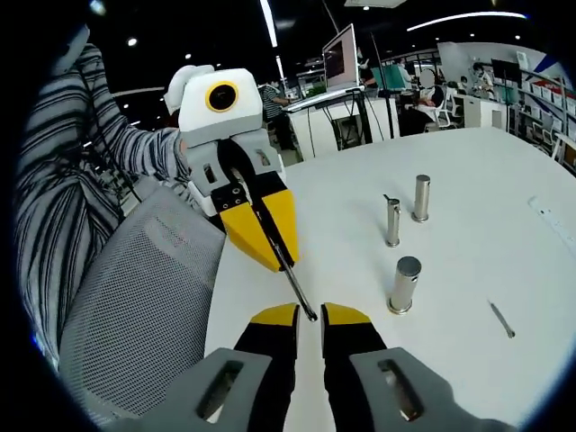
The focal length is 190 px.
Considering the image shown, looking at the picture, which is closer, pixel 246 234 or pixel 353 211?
pixel 246 234

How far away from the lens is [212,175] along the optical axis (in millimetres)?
134

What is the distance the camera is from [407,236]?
22.1 cm

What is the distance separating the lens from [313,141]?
2001 mm

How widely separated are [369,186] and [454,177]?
18.7 cm

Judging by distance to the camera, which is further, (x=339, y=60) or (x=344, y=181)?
(x=339, y=60)

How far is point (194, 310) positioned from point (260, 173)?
224 mm

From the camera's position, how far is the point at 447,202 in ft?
0.789

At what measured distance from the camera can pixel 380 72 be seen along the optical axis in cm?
122.0

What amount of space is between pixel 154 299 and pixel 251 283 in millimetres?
145

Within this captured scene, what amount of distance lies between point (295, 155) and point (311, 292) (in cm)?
318.7

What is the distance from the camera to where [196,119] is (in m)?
0.123

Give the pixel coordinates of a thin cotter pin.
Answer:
(292, 283)

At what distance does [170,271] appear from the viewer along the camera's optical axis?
23.0 centimetres

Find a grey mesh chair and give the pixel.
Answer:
(135,297)

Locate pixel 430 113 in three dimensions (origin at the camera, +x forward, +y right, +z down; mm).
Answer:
(1693, 1645, -1336)

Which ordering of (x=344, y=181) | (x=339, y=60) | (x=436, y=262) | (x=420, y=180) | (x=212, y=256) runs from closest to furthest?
(x=436, y=262) → (x=420, y=180) → (x=212, y=256) → (x=344, y=181) → (x=339, y=60)

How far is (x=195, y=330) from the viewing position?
204mm

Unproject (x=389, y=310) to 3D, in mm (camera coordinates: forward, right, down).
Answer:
(157, 88, 88)
